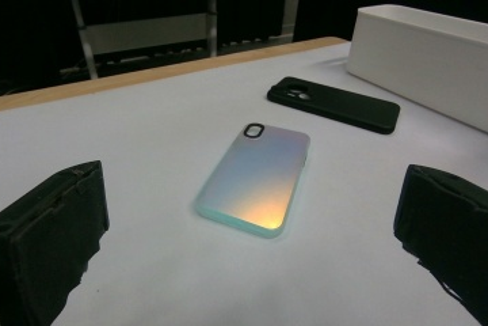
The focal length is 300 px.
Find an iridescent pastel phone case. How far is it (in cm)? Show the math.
Position in the image: (246, 193)
Edges: (219, 164), (294, 188)
Size in the image = √((294 - 219)² + (188 - 164)²) = 79 px
Actual size ≈ 7.3 cm
Distance = focal length × actual size / size in the image = 300 × 7.3 / 79 = 27.7 cm
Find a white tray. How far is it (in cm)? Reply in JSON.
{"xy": [431, 56], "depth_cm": 37.1}
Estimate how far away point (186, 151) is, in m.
0.308
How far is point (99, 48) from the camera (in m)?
1.582
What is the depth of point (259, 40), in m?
2.592
